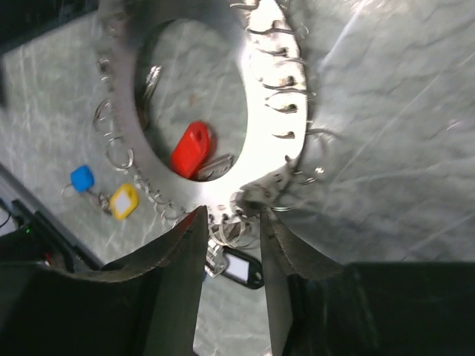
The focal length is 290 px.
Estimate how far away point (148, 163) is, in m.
0.205
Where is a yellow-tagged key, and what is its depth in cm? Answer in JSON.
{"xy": [124, 200], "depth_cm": 25.0}
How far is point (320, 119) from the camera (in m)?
0.121
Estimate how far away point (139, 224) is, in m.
0.253
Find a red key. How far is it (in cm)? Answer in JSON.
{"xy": [190, 153], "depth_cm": 17.1}
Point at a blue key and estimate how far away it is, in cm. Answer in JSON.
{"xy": [82, 177], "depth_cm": 29.0}
